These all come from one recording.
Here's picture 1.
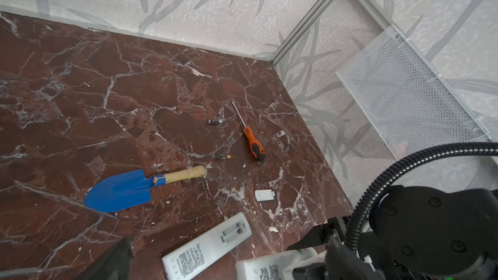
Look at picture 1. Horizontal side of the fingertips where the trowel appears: left
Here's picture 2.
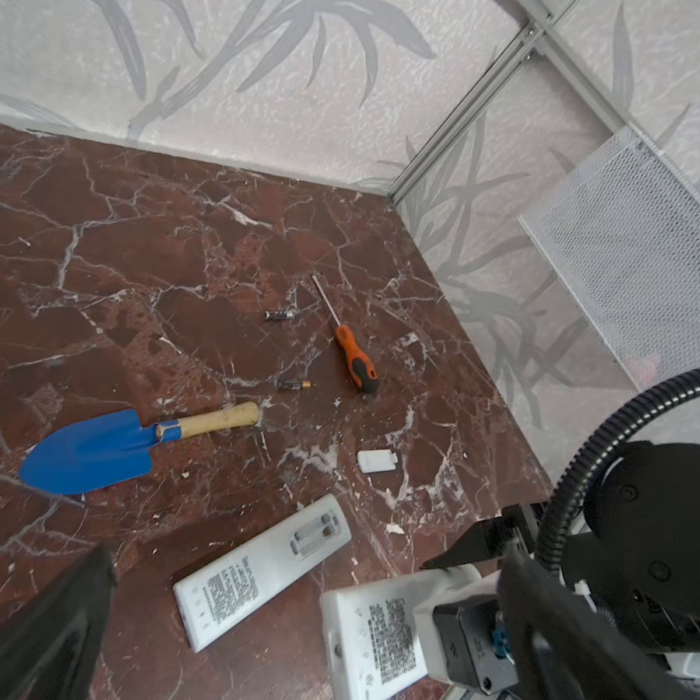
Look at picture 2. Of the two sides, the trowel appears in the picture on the left.
